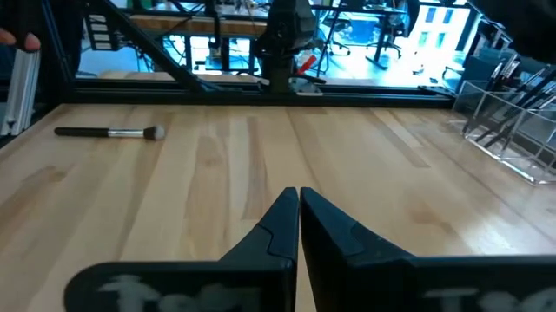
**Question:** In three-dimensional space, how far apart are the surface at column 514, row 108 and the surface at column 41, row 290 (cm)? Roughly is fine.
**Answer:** 56

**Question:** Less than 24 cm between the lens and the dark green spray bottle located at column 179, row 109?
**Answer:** Not in frame.

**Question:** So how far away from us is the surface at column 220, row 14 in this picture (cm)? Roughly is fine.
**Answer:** 140

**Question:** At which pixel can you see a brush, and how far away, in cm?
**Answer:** column 109, row 133, 38 cm

